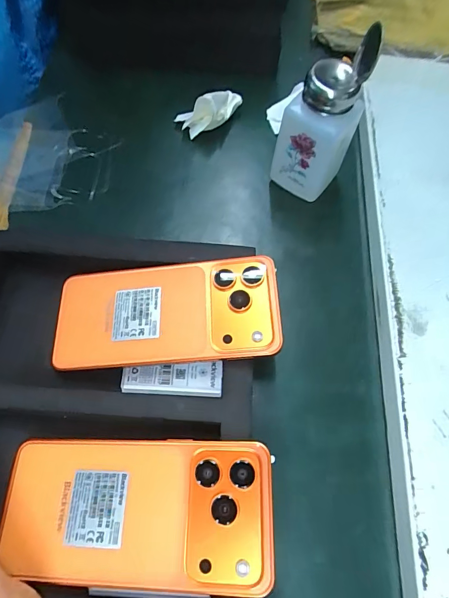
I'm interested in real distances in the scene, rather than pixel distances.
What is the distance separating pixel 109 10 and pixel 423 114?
13.39 inches

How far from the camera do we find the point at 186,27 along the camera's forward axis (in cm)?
35.9

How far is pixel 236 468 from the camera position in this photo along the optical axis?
0.698ft

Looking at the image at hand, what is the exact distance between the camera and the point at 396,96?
15.38 inches

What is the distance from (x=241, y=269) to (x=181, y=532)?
0.17m

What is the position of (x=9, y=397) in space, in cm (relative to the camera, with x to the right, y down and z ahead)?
(-13.9, 6.4, 23.6)

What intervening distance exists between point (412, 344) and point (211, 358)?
15.1 centimetres

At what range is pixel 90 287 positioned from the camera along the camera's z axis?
28.2cm

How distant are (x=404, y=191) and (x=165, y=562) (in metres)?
0.34

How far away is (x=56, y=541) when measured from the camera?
21.2 centimetres

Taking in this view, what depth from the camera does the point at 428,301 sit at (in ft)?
0.94

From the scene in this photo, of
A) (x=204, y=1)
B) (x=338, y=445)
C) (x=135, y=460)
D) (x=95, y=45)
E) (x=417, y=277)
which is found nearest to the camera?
(x=135, y=460)

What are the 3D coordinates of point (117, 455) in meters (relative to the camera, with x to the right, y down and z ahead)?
(-0.067, 0.098, 0.228)

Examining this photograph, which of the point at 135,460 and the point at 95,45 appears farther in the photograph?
the point at 95,45

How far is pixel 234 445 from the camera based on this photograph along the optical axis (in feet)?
0.72

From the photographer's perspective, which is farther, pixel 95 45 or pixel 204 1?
pixel 95 45

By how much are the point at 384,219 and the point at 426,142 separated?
11.2 centimetres

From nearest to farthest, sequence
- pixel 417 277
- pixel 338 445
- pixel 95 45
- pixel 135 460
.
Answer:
pixel 135 460 < pixel 338 445 < pixel 417 277 < pixel 95 45

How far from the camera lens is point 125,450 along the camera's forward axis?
228mm

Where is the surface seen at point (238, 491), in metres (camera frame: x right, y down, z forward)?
(0.008, 0.110, 0.208)

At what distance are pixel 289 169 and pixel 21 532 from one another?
331 millimetres

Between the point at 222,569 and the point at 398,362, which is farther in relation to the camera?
the point at 398,362

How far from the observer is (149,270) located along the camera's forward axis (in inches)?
11.04
